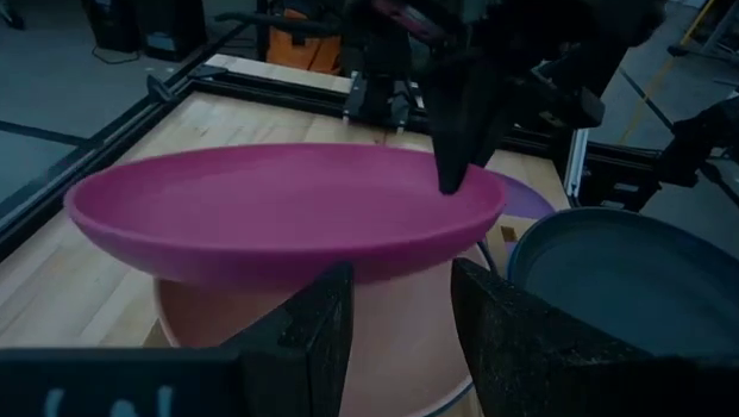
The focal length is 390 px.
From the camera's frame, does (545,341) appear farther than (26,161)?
No

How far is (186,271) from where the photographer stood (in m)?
0.123

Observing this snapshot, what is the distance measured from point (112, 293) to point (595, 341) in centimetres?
47.5

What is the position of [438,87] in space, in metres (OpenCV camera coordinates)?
(0.041, -0.071, 0.227)

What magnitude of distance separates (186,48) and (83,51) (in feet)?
2.366

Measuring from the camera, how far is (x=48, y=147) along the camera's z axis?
6.678ft

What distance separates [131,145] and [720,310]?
73.4cm

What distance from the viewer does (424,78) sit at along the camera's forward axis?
23.0 centimetres

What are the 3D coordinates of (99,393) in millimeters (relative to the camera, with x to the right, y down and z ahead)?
(-25, 17, 35)

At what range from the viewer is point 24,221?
0.455 m

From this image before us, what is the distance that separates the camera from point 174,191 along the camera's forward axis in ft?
0.790

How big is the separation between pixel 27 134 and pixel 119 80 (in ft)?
2.445

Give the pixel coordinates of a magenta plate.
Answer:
[276,201]

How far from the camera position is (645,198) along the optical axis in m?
0.769

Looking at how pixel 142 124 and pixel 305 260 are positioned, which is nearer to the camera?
pixel 305 260

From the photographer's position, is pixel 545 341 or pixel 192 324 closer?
pixel 545 341

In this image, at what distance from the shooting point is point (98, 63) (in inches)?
109.70

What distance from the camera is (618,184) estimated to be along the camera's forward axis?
2.498ft
